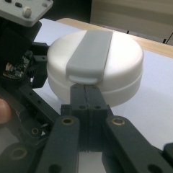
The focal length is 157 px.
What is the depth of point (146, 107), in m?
0.224
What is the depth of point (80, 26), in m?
0.524
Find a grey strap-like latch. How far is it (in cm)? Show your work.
Position in the image: (90, 55)
Edge pixels: (73, 52), (106, 60)
Apparent size = √((106 − 73)² + (60 − 52)²) = 34 px
Real size ≈ 2.1 cm
Depth = focal length × real size ÷ apparent size = 157 × 2.1 ÷ 34 = 9.7 cm
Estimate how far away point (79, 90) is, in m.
0.087
